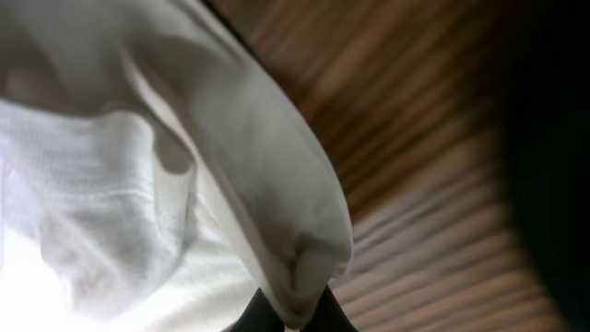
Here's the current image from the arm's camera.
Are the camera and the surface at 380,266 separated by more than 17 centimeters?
no
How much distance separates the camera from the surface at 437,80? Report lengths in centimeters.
Looks like 6 centimeters.
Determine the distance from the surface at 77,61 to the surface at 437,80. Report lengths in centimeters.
Straight line: 8 centimeters.
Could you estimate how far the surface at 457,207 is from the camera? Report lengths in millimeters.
That's 76 millimeters.
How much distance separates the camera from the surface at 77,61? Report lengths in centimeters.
It's roughly 7 centimeters from the lens.
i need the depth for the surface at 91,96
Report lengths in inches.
Its depth is about 3 inches.
